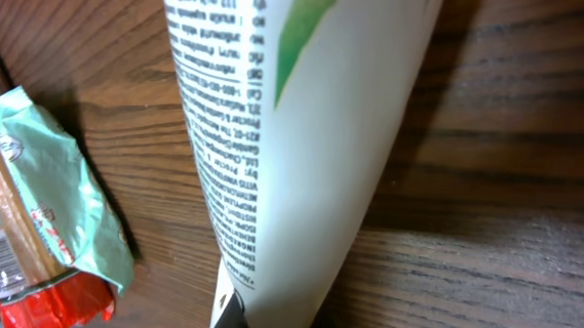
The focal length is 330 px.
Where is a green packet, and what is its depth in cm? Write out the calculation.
Pixel: (67, 205)
Edge pixels: (6, 93), (109, 281)
Apparent span = sqrt((109 - 6)^2 + (281 - 93)^2) = 214 px
Actual span: about 11.0 cm
Depth = focal length * actual span / apparent span = 330 * 11.0 / 214 = 17.0 cm
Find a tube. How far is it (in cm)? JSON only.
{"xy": [297, 62], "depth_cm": 5.0}
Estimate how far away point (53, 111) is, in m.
0.204
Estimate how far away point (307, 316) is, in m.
0.069
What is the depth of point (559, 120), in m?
0.068
